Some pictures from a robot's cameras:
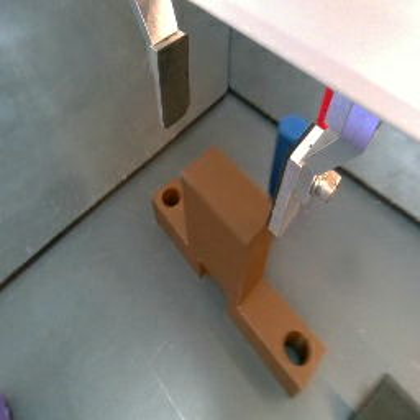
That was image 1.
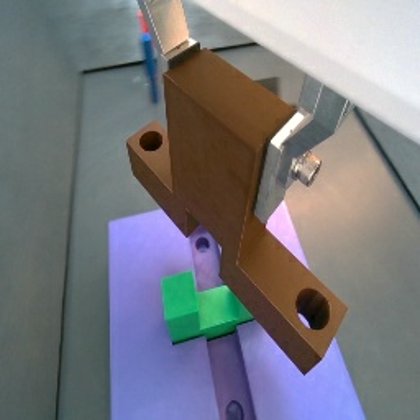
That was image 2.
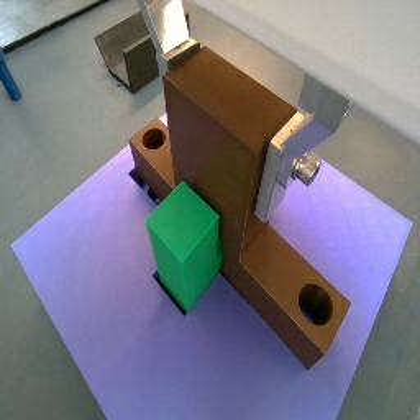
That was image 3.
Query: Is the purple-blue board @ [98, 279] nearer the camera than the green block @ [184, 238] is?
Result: No.
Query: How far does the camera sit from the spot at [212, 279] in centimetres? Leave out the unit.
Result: 18.4
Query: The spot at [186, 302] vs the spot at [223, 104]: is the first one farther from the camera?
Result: Yes.
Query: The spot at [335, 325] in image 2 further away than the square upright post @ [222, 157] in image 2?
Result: Yes.
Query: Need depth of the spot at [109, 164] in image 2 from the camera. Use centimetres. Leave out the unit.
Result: 44.5
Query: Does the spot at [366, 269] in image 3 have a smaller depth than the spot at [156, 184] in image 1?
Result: Yes.
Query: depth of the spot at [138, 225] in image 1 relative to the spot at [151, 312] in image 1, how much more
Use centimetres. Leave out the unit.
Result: 4.5
